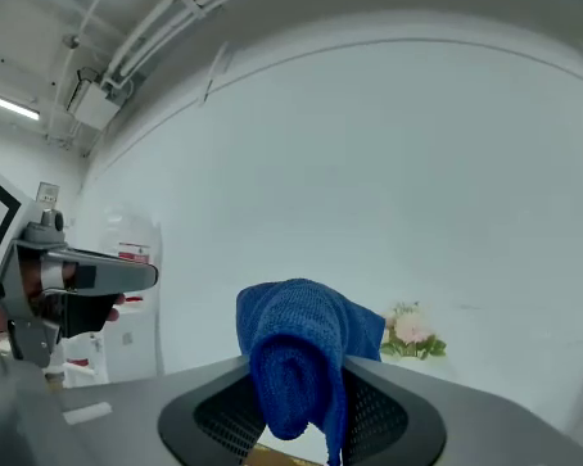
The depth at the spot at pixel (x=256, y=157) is 30.7 inches.
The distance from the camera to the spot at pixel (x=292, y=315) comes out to 3.4 inches.
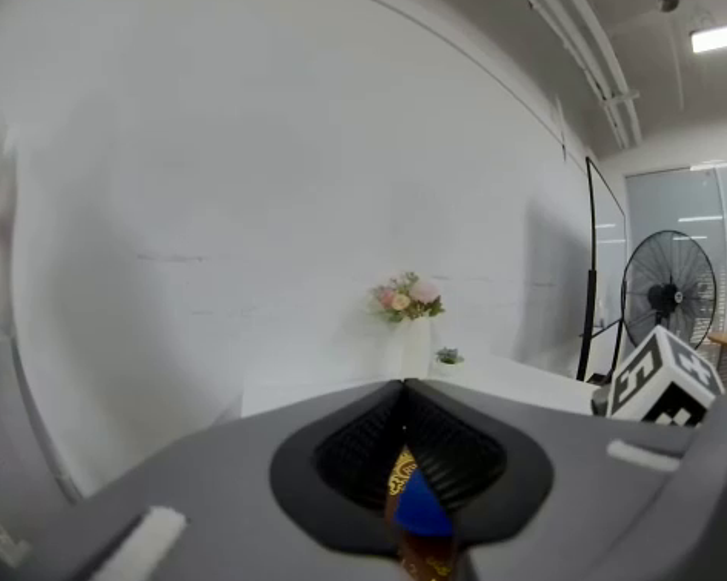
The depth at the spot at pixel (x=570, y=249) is 50.0 inches.
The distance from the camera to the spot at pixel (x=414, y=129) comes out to 25.8 inches.
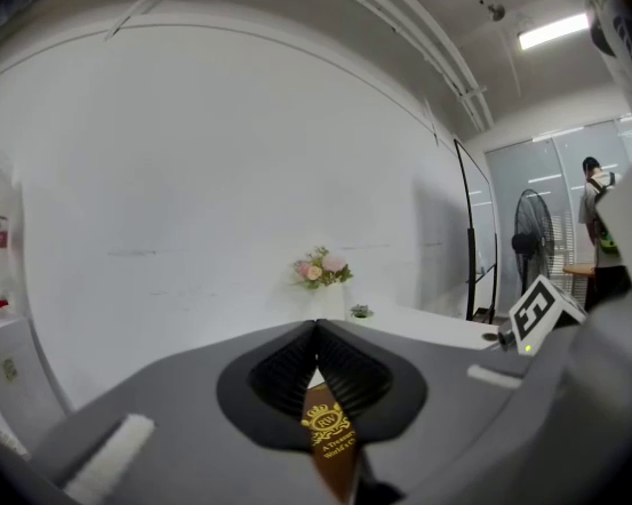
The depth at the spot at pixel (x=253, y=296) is 20.6 inches.
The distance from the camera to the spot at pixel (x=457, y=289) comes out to 57.6 inches.
